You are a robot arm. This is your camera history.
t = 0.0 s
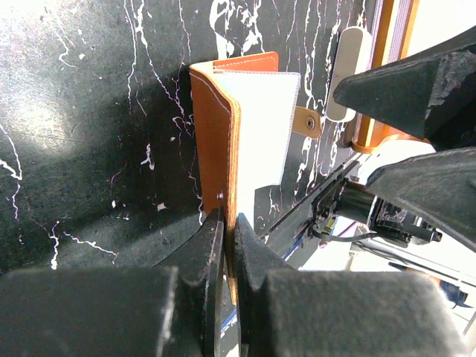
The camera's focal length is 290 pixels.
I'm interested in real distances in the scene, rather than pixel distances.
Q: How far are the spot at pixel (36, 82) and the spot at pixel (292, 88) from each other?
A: approx. 5.1 inches
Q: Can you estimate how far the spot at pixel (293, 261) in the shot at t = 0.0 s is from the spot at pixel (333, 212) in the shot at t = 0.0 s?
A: approx. 4.9 inches
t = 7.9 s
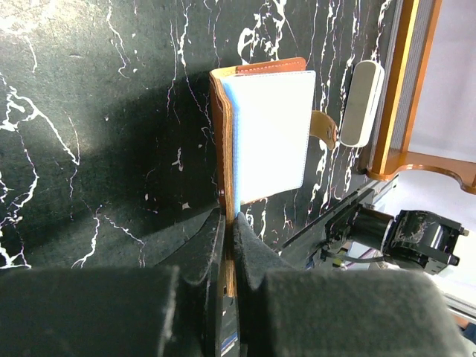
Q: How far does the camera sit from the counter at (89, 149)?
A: approx. 5.7 inches
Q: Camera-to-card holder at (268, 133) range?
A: approx. 7.5 inches
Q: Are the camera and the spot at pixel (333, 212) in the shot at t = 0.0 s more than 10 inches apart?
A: yes
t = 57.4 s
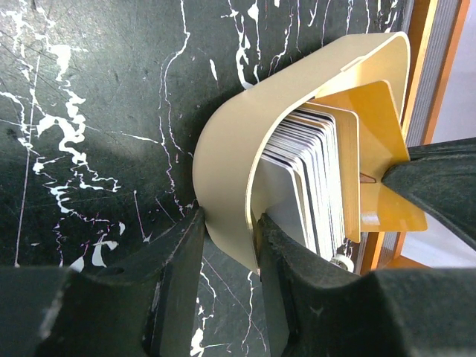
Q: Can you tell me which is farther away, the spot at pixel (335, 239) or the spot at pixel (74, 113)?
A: the spot at pixel (335, 239)
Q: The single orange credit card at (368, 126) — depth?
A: approx. 5.0 inches
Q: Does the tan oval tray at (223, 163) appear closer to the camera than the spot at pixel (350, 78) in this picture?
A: yes
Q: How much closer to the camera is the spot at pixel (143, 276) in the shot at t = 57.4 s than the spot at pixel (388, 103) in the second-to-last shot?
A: 14.9 inches
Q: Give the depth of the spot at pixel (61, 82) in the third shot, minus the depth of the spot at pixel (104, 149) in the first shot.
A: -1.8 inches
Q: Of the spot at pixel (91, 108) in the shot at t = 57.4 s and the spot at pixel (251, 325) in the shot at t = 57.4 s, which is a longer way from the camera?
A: the spot at pixel (251, 325) in the shot at t = 57.4 s
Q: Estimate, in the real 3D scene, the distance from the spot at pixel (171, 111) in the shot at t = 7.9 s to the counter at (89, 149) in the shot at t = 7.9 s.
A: approx. 2.1 inches
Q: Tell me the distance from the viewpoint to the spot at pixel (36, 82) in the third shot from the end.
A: approx. 4.4 inches
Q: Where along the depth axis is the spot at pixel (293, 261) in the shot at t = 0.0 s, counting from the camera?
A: approx. 16.6 inches
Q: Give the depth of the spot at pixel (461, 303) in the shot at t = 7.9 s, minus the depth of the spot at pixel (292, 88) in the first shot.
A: 18.3 inches
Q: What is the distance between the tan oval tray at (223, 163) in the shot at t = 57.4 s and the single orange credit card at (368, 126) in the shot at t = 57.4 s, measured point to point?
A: approx. 2.6 inches
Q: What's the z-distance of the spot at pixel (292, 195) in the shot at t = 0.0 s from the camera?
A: approx. 13.8 inches
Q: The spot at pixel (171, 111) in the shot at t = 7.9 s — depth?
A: approx. 6.9 inches
